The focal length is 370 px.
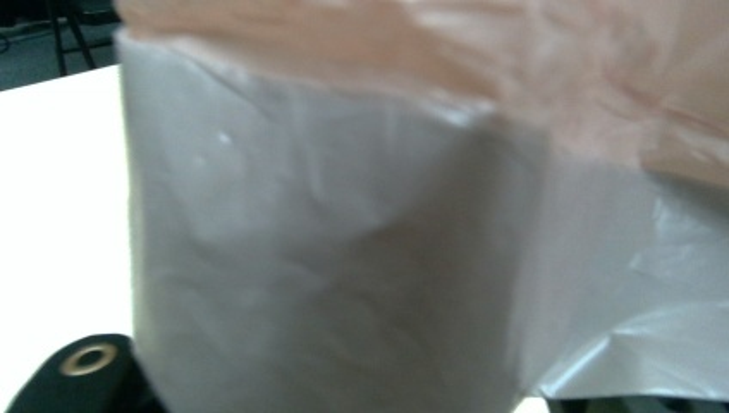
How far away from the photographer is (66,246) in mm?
275

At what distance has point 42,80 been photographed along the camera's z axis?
4.978ft

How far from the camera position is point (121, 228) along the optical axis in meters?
0.295

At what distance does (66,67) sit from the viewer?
1531 mm

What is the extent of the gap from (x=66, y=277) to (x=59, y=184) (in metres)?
0.104

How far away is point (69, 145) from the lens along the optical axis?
352 millimetres

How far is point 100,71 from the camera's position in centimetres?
45.3

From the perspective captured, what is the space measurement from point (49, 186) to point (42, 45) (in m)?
1.978

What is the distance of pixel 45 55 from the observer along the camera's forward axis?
164.5 cm

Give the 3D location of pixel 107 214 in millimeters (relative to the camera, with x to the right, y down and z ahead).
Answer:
(-209, 6, 302)

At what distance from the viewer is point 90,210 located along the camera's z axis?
0.302 metres

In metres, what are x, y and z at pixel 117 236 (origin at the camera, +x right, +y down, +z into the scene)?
(-0.192, 0.023, 0.289)

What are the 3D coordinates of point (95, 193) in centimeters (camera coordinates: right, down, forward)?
(-22.9, -1.2, 31.5)

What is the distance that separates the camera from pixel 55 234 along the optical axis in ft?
0.923
